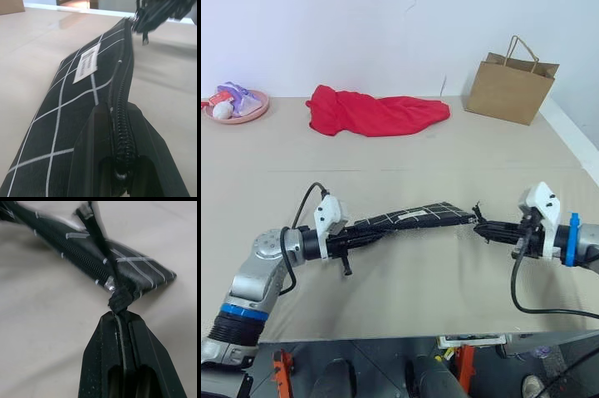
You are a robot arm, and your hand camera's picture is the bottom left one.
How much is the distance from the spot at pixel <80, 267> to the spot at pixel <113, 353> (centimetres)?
8
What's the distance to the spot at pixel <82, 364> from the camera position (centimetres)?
6
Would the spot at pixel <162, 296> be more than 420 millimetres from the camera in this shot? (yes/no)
No.
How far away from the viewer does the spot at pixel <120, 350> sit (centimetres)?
6
